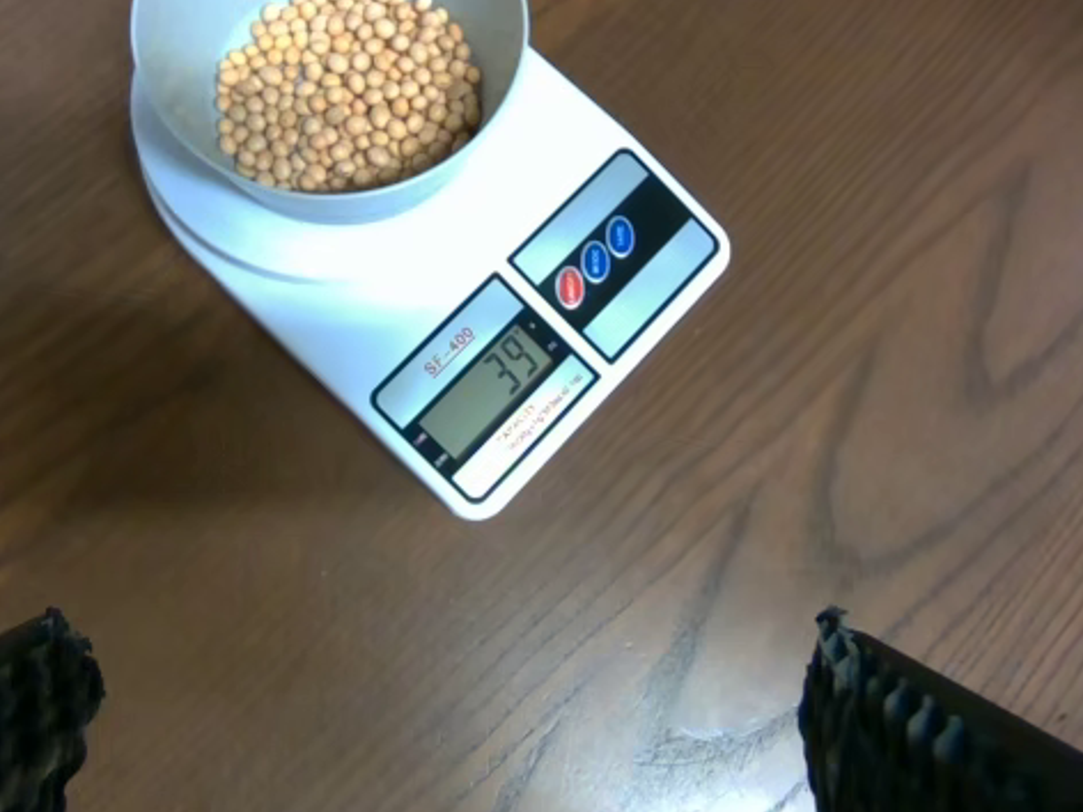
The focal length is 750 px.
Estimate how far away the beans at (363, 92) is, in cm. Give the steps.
Actual span ≈ 9.1 cm
Opposite edges: (214, 92), (478, 92)
Span in the image = 478 − 214 = 264 px
Distance from the camera = focal length × actual span ÷ span in the image = 750 × 9.1 ÷ 264 = 25.9 cm
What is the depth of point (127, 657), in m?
0.26
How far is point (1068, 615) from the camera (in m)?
0.28
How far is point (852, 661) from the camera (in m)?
0.09
